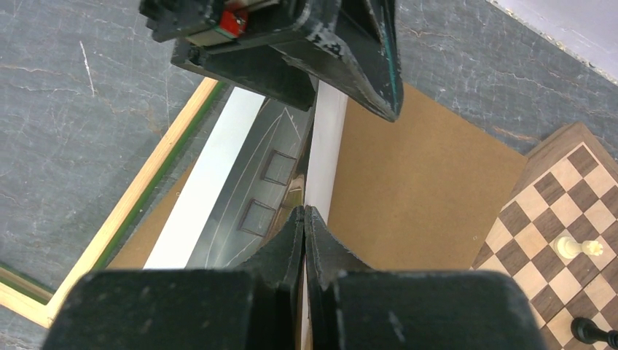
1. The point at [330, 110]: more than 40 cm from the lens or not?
Nope.
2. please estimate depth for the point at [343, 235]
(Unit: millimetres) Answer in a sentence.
The point at [343, 235] sits 331 mm from the camera.
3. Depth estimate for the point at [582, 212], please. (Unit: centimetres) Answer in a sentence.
The camera is separated from the point at [582, 212] by 36.2 cm.
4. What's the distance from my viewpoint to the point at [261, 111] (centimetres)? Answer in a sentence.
The z-distance from the camera to the point at [261, 111] is 35.5 cm.
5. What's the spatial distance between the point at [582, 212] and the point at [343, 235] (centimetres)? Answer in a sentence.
The distance separating the point at [582, 212] and the point at [343, 235] is roughly 28.4 cm.
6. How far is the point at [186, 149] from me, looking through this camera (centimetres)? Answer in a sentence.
From the viewpoint of this photo, the point at [186, 149] is 34.2 cm away.
